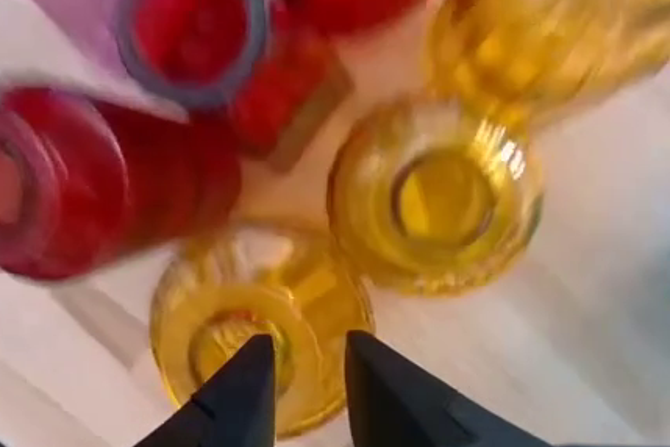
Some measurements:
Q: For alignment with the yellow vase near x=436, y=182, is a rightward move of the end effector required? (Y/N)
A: Y
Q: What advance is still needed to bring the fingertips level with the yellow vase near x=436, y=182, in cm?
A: 2.8
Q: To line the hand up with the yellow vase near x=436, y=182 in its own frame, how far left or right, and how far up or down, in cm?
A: 3.2 to the right, 3.2 up
